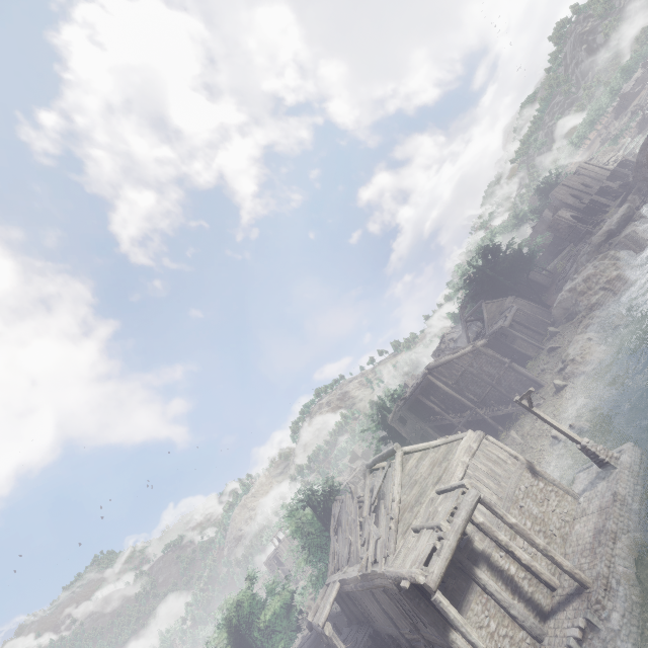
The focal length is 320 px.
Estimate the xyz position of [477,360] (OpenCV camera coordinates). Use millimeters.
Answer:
(15609, 3760, 32969)

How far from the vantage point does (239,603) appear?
94.4ft

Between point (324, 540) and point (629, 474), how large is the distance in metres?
26.0

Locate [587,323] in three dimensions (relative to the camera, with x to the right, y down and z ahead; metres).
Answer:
(26.33, -0.05, 32.34)

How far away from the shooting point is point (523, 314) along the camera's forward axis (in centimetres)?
4297

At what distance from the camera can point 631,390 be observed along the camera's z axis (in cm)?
2044

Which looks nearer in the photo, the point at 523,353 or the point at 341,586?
the point at 341,586

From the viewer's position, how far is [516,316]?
42.7 metres

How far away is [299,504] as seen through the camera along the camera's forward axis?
3372cm

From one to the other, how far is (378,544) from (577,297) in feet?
113

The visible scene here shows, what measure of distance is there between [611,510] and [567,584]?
3659 millimetres

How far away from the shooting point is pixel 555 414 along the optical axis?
2581cm

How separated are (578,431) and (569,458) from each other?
7.30 ft

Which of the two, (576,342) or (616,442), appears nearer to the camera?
(616,442)

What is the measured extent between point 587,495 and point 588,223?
200 feet

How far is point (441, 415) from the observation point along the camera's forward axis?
107ft

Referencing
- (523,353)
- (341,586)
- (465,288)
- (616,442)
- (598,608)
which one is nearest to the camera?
(598,608)

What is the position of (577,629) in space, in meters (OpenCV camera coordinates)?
(9.15, 11.01, 11.69)

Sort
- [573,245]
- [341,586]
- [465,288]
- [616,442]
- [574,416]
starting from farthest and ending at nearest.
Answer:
[573,245]
[465,288]
[574,416]
[341,586]
[616,442]

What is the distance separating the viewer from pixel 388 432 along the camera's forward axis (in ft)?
137

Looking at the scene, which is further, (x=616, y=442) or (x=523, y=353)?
(x=523, y=353)

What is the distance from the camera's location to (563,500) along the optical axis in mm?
16906

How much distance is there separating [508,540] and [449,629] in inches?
189
